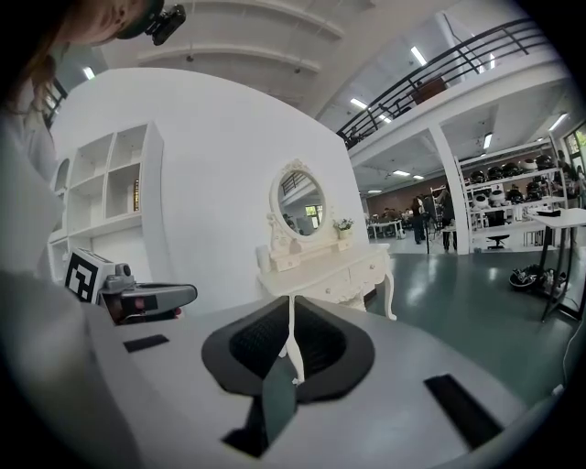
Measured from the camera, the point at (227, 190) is 76 centimetres away.
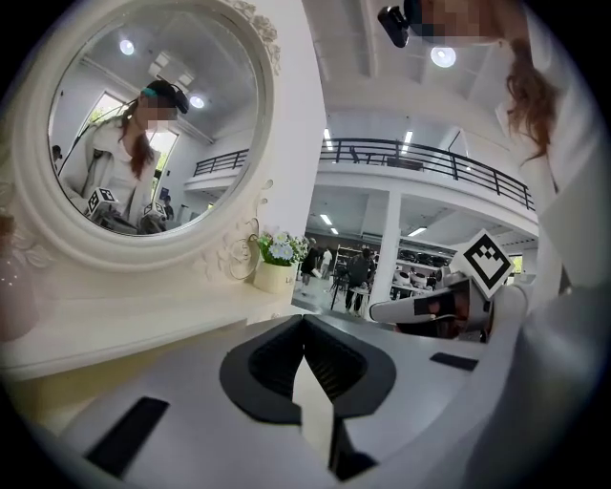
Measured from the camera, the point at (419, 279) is 195 centimetres away.
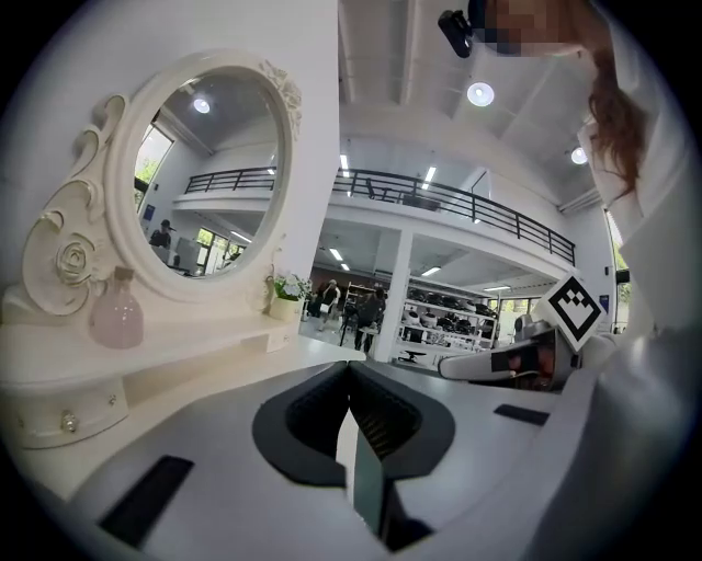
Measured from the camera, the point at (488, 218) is 268 centimetres away.
